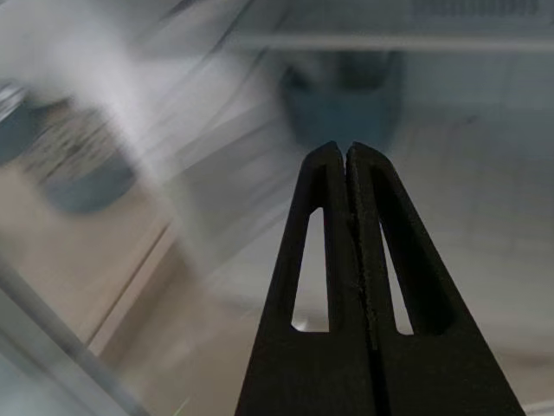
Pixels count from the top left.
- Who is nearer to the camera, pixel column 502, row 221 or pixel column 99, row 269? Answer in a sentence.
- Between pixel column 502, row 221 and pixel column 99, row 269, the lens is nearest to pixel column 502, row 221.
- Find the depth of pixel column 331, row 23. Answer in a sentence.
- Pixel column 331, row 23 sits 49.1 centimetres from the camera.
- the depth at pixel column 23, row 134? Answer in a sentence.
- Pixel column 23, row 134 lies at roughly 72.7 centimetres from the camera.
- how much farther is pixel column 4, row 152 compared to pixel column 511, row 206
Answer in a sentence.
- Compared with pixel column 511, row 206, pixel column 4, row 152 is farther from the lens by 29.9 centimetres.
